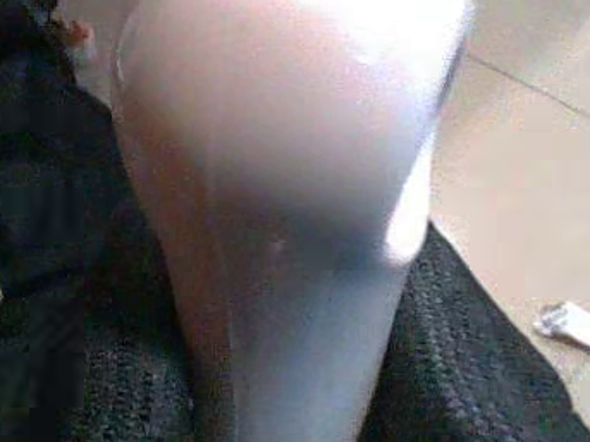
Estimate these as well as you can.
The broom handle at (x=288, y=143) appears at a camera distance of 6 cm.
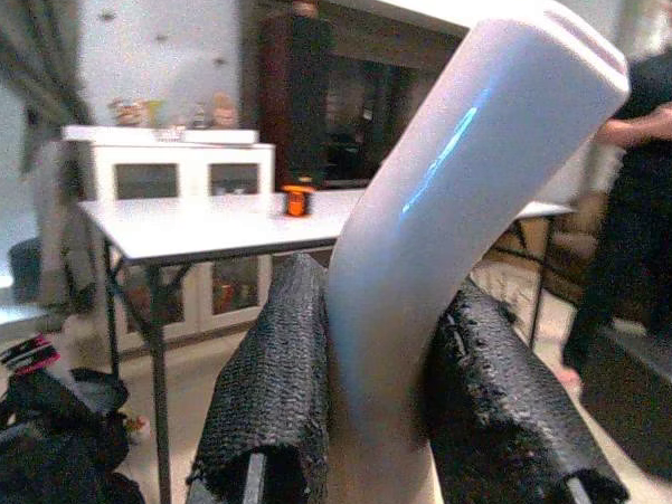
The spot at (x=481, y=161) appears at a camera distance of 7 cm.
